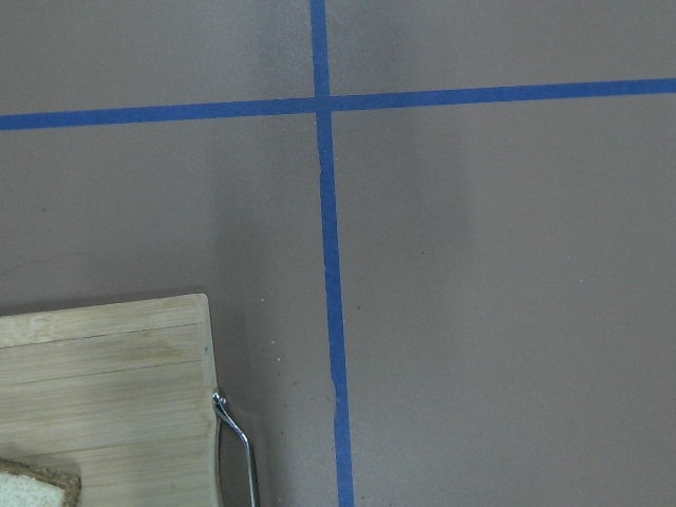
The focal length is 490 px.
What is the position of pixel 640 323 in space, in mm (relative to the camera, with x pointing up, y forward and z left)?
(-50, 335, -209)

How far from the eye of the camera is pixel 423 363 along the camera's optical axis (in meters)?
0.33

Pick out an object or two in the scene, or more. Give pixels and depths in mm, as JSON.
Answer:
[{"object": "metal handle", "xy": [252, 479], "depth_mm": 319}]

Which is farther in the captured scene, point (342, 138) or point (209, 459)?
point (342, 138)

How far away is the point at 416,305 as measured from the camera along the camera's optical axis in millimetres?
330

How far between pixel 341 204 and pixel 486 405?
16.7 cm

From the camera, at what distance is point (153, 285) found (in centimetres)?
32.4

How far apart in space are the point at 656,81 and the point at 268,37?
0.902ft

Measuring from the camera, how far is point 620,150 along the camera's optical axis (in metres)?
0.34

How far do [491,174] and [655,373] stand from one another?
0.18 meters

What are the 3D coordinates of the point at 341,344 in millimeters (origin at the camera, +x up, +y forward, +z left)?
(-62, 327, -2)

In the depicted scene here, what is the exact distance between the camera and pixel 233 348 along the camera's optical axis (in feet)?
1.06

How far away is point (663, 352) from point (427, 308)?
0.549 feet

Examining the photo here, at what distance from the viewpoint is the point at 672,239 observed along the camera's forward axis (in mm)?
339

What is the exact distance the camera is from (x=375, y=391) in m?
0.33

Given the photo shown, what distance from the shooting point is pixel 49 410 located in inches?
11.88

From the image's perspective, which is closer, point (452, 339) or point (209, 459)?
point (209, 459)
